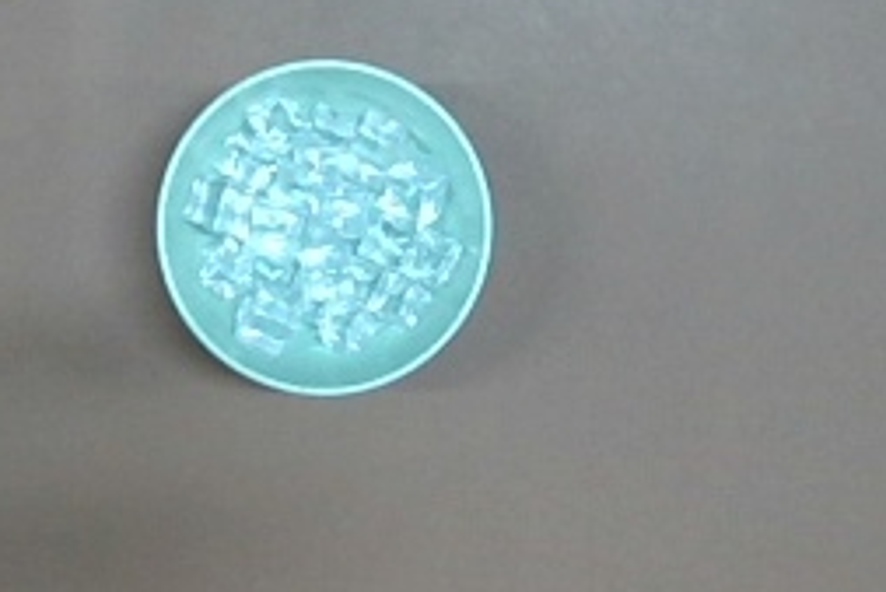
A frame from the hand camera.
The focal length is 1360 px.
> In relation to the bowl at (180,236), is the ice right or left in the image?
Right
> Is the width of the ice too great for fingers that open to 6 centimeters?
Yes
> Is the bowl at (180,236) less than 9 centimeters wide from edge to edge?
No
